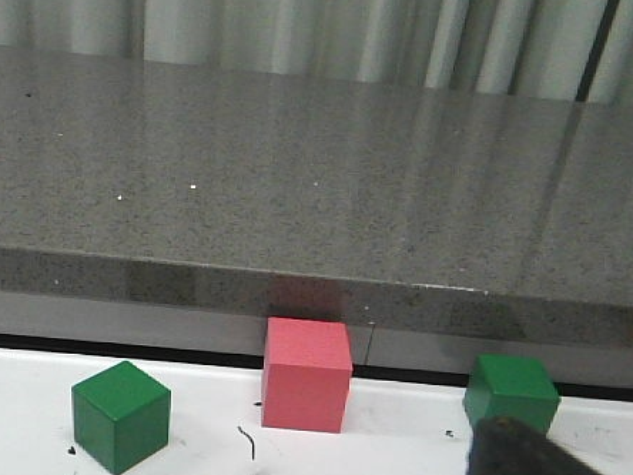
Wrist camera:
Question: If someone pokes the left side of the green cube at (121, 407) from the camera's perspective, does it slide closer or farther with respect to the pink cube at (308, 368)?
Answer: closer

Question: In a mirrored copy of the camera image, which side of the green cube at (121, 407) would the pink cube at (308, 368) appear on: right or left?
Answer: left

